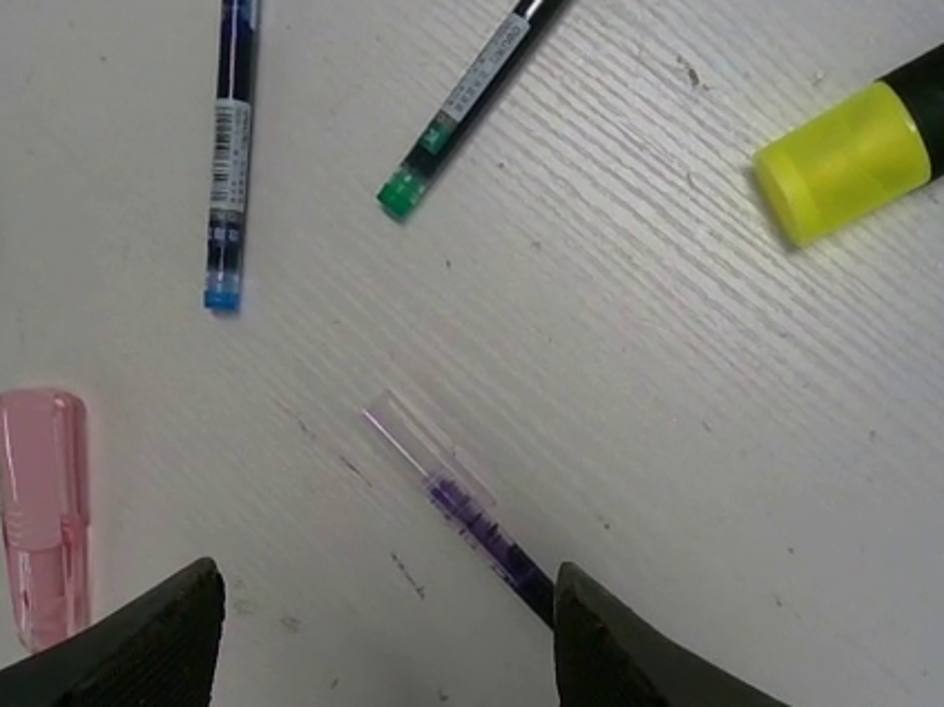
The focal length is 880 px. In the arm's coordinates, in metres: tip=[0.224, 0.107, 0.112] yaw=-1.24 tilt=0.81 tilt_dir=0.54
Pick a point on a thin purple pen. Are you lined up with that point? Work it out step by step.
Thin purple pen: pixel (478, 520)
Spot straight below the gripper: (473, 509)
Error right in the image ≈ 0.002 m
Error up in the image ≈ -0.004 m
Image right, in the arm's axes = (cos(yaw), sin(yaw)) = (cos(-1.24), sin(-1.24)) = (0.325, -0.946)
Image up, in the arm's axes = (-sin(yaw), cos(yaw)) = (0.946, 0.325)
Move = error right × image right + error up × image up = 0.002 × (0.325, -0.946) + (-0.004) × (0.946, 0.325) = (-0.003, -0.003) m
Goal = tip + move = (0.224, 0.107) + (-0.003, -0.003) = (0.221, 0.104) m
Length of the move = √((-0.003)² + (-0.003)²) = 0.004 m
Lined up (within 0.02 m)? 0.004 < 0.02, so yes
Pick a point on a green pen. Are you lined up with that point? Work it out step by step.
Green pen: pixel (478, 81)
Spot straight below the gripper: (473, 509)
Error right in the image ≈ 0.001 m
Error up in the image ≈ 0.114 m
Image right, in the arm's axes = (cos(yaw), sin(yaw)) = (cos(-1.24), sin(-1.24)) = (0.325, -0.946)
Image up, in the arm's axes = (-sin(yaw), cos(yaw)) = (0.946, 0.325)
Move = error right × image right + error up × image up = 0.001 × (0.325, -0.946) + 0.114 × (0.946, 0.325) = (0.108, 0.036) m
Goal = tip + move = (0.224, 0.107) + (0.108, 0.036) = (0.332, 0.143) m
Length of the move = √(0.108² + 0.036²) = 0.114 m
Lined up (within 0.02 m)? 0.114 ≥ 0.02, so no
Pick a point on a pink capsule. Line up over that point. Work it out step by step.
Pink capsule: pixel (39, 516)
Spot straight below the gripper: (473, 509)
Error right in the image ≈ -0.134 m
Error up in the image ≈ -0.007 m
Image right, in the arm's axes = (cos(yaw), sin(yaw)) = (cos(-1.24), sin(-1.24)) = (0.325, -0.946)
Image up, in the arm's axes = (-sin(yaw), cos(yaw)) = (0.946, 0.325)
Move = error right × image right + error up × image up = -0.134 × (0.325, -0.946) + (-0.007) × (0.946, 0.325) = (-0.050, 0.124) m
Goal = tip + move = (0.224, 0.107) + (-0.050, 0.124) = (0.174, 0.231) m
Length of the move = √((-0.050)² + 0.124²) = 0.134 m
Lined up already (within 0.02 m)? 0.134 ≥ 0.02, so no
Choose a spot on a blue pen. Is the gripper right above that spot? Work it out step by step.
Blue pen: pixel (233, 126)
Spot straight below the gripper: (473, 509)
Error right in the image ≈ -0.068 m
Error up in the image ≈ 0.106 m
Image right, in the arm's axes = (cos(yaw), sin(yaw)) = (cos(-1.24), sin(-1.24)) = (0.325, -0.946)
Image up, in the arm's axes = (-sin(yaw), cos(yaw)) = (0.946, 0.325)
Move = error right × image right + error up × image up = -0.068 × (0.325, -0.946) + 0.106 × (0.946, 0.325) = (0.078, 0.099) m
Goal = tip + move = (0.224, 0.107) + (0.078, 0.099) = (0.302, 0.206) m
Length of the move = √(0.078² + 0.099²) = 0.126 m
Lined up (within 0.02 m)? 0.126 ≥ 0.02, so no
